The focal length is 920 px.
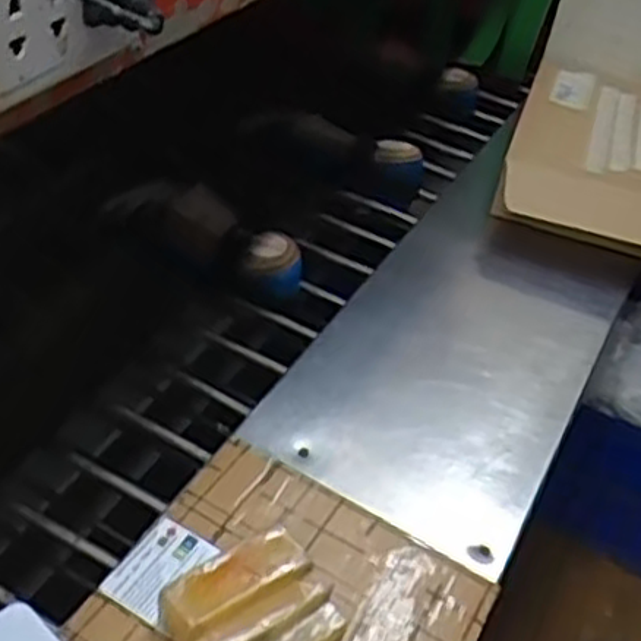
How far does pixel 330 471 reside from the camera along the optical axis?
767 millimetres

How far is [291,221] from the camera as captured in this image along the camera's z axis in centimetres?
111.5

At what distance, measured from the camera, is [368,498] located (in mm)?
767

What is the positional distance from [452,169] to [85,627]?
2.774 ft

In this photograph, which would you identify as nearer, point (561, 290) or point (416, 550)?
point (416, 550)

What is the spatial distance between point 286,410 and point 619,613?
114.5 cm

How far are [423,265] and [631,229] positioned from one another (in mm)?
227

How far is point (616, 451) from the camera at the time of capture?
1.584 meters

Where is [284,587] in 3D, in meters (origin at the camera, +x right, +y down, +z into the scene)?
(-0.024, 0.176, 0.621)

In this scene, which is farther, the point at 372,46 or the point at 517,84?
the point at 517,84

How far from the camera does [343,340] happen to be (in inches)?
34.26

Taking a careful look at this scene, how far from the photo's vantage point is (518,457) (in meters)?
0.796

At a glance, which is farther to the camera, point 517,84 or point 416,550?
point 517,84

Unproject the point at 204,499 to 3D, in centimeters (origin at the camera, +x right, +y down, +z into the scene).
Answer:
(-8.8, 13.6, 70.5)

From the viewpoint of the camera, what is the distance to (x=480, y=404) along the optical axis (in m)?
0.853

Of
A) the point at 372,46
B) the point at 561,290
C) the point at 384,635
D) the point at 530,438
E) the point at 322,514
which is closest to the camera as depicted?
the point at 384,635

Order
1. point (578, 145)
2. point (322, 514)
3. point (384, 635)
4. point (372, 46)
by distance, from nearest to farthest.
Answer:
point (384, 635) < point (322, 514) < point (578, 145) < point (372, 46)

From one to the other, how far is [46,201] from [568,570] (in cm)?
115.7

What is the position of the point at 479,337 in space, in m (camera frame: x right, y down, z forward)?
(0.159, 0.016, 0.925)

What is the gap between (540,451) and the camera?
80.0 centimetres

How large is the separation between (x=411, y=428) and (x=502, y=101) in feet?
2.535

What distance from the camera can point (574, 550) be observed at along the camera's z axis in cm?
172.8

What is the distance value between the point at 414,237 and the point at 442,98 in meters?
0.341
